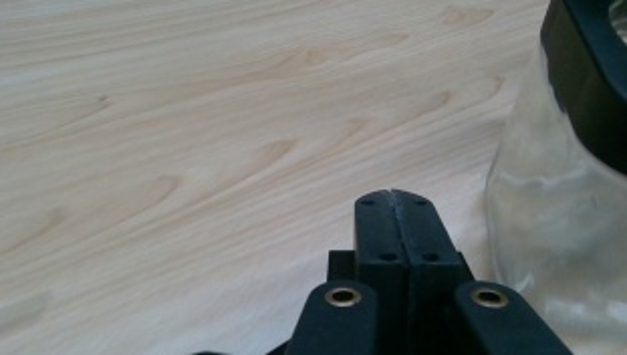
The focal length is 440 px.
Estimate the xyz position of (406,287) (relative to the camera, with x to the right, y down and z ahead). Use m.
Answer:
(0.018, 0.021, 0.082)

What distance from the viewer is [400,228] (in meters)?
0.10

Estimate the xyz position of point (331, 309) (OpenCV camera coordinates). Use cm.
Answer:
(0.3, 2.1, 7.0)

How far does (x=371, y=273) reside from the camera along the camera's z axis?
82mm

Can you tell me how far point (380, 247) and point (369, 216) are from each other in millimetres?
21

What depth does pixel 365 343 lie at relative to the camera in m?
0.06

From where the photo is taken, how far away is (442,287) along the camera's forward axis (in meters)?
0.08

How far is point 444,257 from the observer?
83 millimetres

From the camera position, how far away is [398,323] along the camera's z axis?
0.08m

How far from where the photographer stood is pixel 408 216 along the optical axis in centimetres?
10.8

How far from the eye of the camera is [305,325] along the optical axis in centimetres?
6.5

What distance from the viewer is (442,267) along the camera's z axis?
8.0 centimetres

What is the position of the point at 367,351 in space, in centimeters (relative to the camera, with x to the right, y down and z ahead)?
(0.8, 2.4, 5.9)
